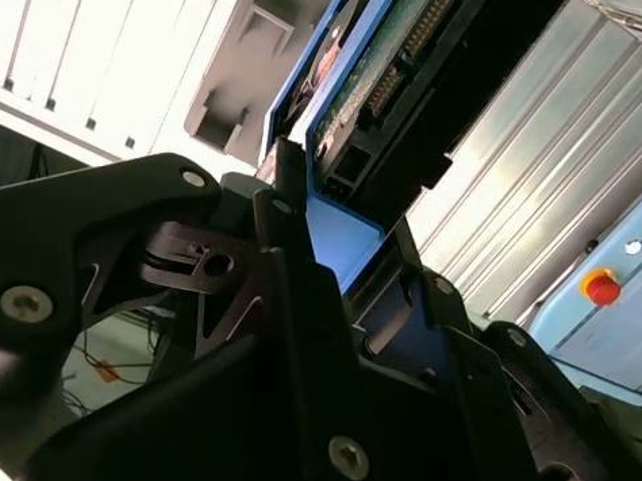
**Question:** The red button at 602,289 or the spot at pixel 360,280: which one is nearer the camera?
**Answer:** Checking the red button at 602,289 against the spot at pixel 360,280, the one with less depth is the spot at pixel 360,280.

